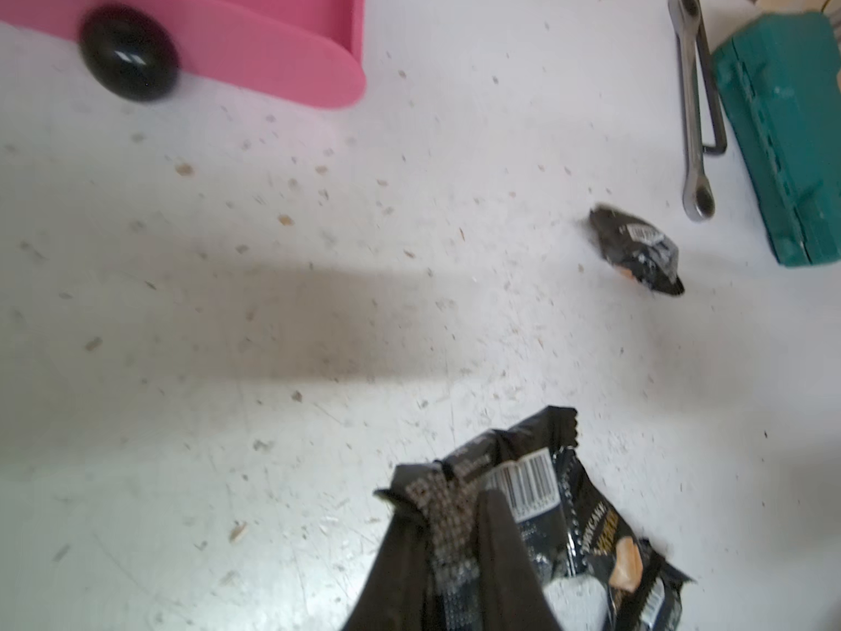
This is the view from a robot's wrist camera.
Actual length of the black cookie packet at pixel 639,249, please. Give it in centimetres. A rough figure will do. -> My estimate is 7 cm.
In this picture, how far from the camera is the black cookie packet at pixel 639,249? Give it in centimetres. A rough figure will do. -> Roughly 25 cm from the viewpoint.
